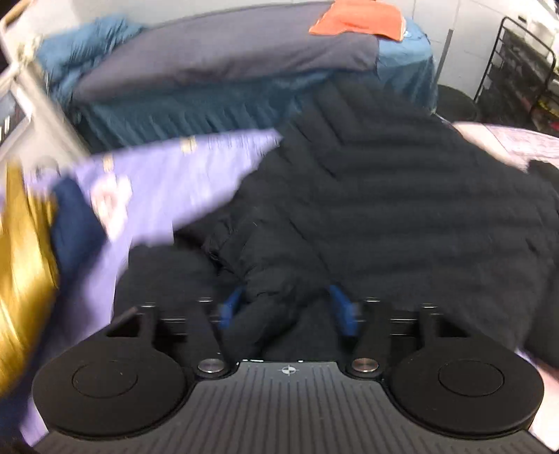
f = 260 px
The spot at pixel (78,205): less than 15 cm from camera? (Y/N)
N
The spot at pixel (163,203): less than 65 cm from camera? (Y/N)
Y
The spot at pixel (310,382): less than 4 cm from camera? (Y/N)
N
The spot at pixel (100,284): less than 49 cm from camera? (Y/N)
Y
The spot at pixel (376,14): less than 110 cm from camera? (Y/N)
Y
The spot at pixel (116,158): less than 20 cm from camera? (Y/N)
N
